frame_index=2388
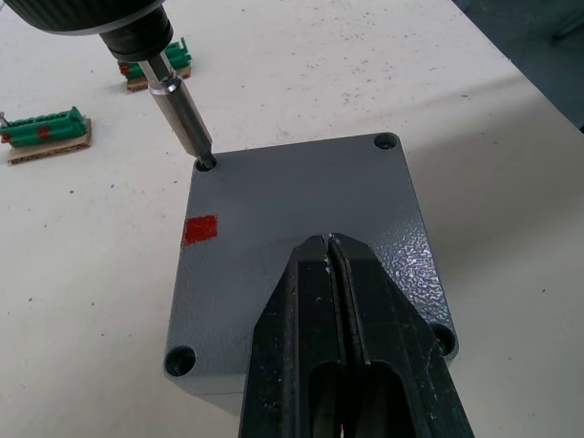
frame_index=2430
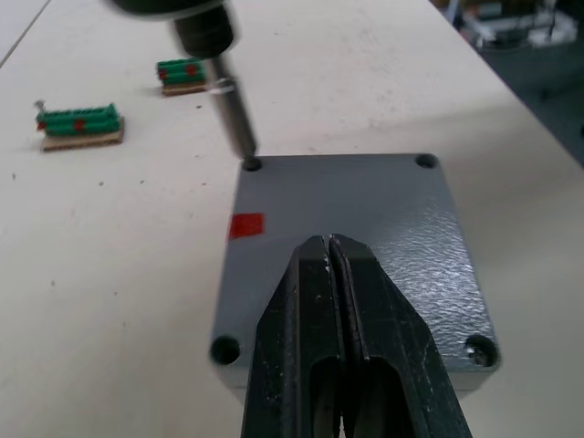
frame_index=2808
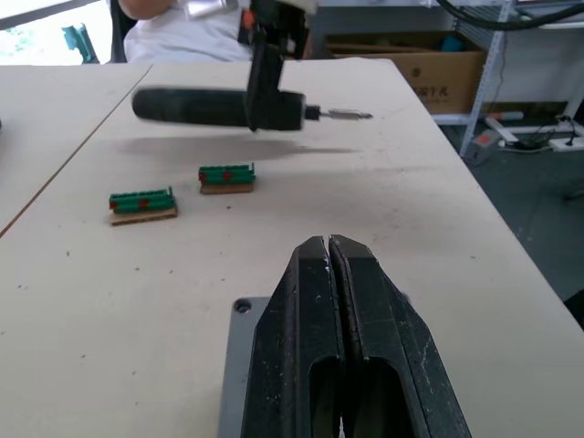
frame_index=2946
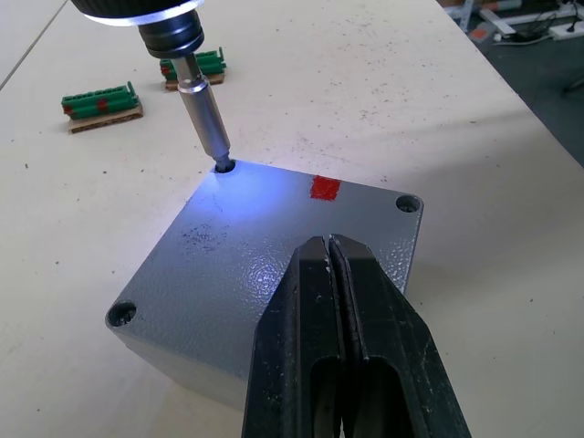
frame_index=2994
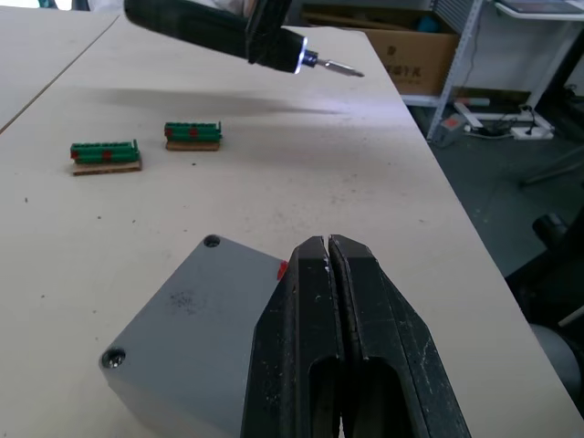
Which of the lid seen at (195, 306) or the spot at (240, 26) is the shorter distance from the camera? The lid seen at (195, 306)
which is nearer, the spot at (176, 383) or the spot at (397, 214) The spot at (176, 383)
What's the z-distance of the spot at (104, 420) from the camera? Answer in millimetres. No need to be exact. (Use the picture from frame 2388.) Approx. 143 millimetres
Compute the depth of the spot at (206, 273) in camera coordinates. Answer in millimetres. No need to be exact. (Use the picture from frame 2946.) Approx. 115 millimetres
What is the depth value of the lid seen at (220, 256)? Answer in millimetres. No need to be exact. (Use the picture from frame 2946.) Approx. 116 millimetres
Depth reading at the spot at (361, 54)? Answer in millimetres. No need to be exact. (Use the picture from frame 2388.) Approx. 262 millimetres
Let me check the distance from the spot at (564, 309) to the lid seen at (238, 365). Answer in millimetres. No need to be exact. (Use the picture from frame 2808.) Approx. 205 millimetres
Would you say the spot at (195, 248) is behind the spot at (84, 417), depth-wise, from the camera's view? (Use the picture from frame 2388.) Nope
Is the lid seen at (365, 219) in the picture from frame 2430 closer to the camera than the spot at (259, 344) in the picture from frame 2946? Nope
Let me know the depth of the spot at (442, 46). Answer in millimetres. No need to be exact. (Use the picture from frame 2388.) Approx. 256 millimetres
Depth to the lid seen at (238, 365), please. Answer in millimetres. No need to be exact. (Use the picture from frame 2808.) Approx. 141 millimetres
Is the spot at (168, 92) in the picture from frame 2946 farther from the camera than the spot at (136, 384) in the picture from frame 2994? Yep
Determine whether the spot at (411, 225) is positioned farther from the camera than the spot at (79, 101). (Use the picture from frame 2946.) Nope
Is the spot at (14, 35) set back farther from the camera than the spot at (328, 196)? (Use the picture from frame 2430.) Yep
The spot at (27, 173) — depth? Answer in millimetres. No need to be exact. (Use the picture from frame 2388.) Approx. 230 millimetres
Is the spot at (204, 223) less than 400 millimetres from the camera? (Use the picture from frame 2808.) Yep
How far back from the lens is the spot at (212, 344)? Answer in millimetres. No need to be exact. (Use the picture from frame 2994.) Approx. 133 millimetres
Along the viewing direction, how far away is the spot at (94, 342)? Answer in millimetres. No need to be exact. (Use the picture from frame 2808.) Approx. 206 millimetres
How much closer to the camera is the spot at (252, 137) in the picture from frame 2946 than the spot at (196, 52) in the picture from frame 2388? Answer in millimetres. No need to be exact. 50 millimetres
